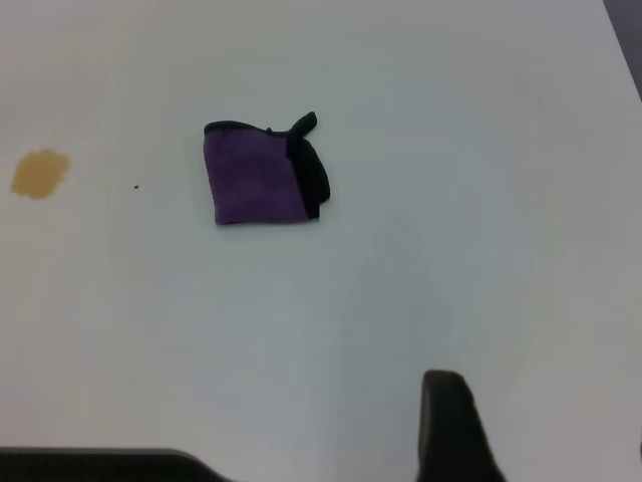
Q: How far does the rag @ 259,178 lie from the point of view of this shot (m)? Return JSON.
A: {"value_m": 0.568}
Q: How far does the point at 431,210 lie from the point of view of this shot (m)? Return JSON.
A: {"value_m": 0.566}
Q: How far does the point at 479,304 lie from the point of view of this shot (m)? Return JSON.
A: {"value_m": 0.516}
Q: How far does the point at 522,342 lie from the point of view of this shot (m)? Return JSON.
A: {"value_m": 0.498}
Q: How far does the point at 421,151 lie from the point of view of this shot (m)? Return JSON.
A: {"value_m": 0.603}
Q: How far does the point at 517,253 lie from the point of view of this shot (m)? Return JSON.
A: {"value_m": 0.541}
